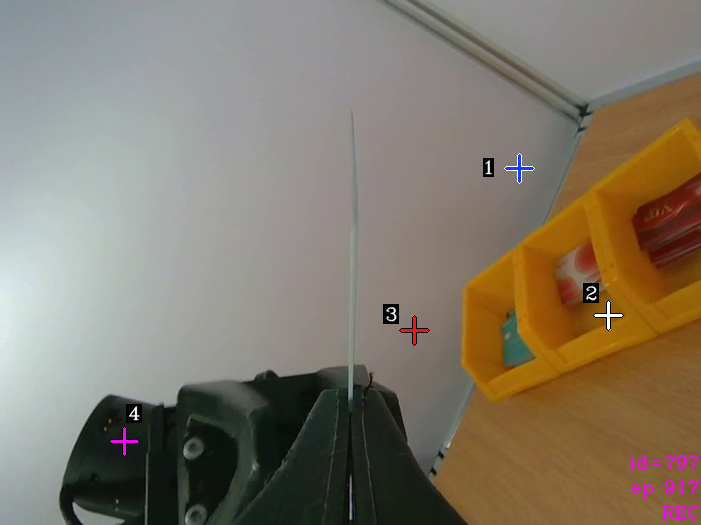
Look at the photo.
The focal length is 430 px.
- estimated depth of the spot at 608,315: 49.7 centimeters
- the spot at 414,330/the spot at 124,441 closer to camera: The spot at 124,441
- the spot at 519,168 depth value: 75.6 centimeters
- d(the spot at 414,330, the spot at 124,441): 56.1 centimeters
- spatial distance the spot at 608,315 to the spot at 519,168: 34.3 centimeters
